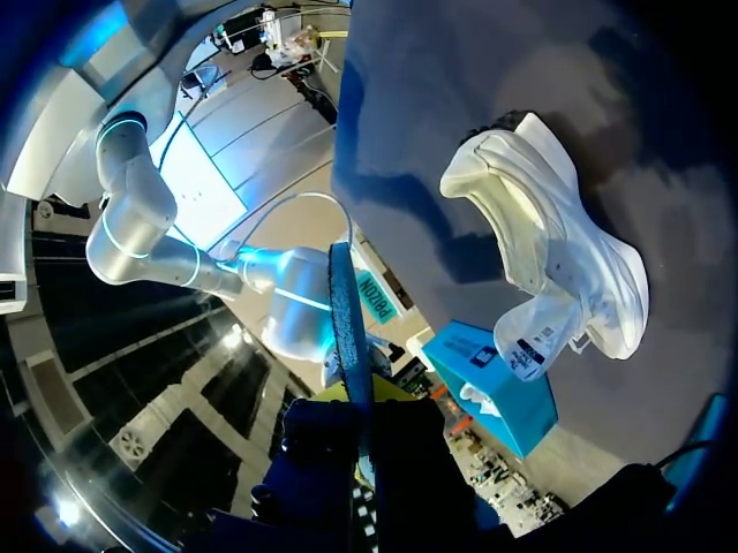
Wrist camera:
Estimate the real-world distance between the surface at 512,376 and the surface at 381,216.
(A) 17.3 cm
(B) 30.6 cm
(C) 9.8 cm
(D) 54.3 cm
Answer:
D
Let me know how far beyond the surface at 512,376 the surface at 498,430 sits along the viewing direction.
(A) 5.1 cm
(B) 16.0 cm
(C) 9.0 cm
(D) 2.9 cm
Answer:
B
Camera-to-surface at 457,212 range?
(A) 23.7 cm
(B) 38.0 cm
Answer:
B
